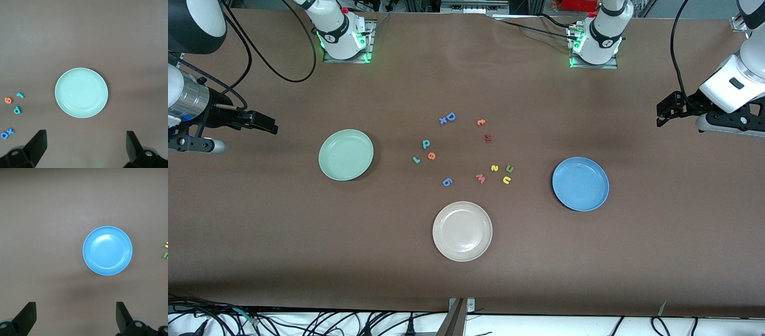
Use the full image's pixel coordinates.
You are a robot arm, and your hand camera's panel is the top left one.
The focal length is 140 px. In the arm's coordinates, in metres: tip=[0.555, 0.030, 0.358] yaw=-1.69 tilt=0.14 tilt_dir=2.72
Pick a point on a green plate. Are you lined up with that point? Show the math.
Green plate: pixel (81, 92)
Spot straight below the gripper: (96, 77)
Error right in the image ~ -0.060 m
Error up in the image ~ -0.063 m
Image right, in the arm's axes = (cos(yaw), sin(yaw)) = (cos(-1.69), sin(-1.69)) = (-0.119, -0.993)
Image up, in the arm's axes = (-sin(yaw), cos(yaw)) = (0.993, -0.119)
Move = error right * image right + error up * image up = -0.060 * (-0.119, -0.993) + (-0.063) * (0.993, -0.119) = (-0.055, 0.067) m
Goal = tip + move = (0.555, 0.030) + (-0.055, 0.067) = (0.500, 0.097) m
Distance to move = sqrt((-0.055)**2 + 0.067**2) = 0.087 m
Lined up (within 0.02 m)? 0.087 >= 0.02, so no
